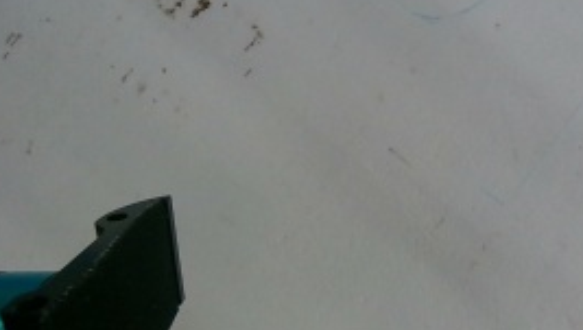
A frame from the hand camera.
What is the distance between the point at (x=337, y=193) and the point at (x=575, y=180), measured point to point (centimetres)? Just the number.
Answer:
12.3
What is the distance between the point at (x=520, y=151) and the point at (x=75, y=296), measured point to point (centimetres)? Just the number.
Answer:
22.5
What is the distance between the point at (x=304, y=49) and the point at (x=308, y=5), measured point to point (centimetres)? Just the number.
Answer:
2.3
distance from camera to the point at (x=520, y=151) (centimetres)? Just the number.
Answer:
23.5
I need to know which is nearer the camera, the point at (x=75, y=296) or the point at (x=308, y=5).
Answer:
point at (x=75, y=296)
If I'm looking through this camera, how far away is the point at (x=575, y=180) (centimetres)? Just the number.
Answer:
23.0
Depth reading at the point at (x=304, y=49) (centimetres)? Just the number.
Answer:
25.3
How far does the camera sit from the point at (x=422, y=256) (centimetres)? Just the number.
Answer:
23.8
